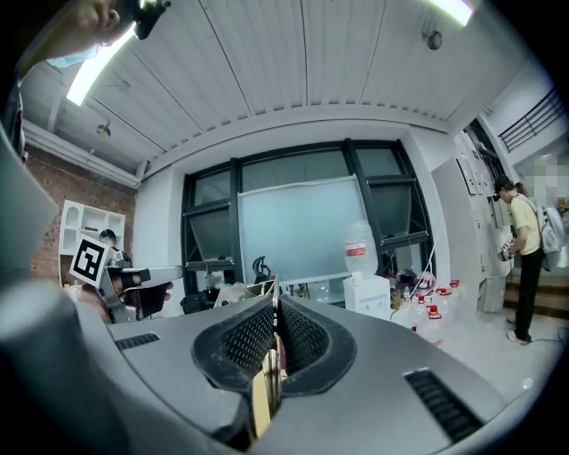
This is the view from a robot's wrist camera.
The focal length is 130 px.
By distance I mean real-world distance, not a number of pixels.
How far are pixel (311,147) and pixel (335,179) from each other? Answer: 0.60 meters
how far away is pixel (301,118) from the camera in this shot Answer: 1.36 meters
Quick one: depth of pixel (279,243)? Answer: 1.63 meters
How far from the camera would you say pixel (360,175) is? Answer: 1.49 meters
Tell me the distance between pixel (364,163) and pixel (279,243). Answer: 1.67 meters
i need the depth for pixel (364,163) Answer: 1.67 meters
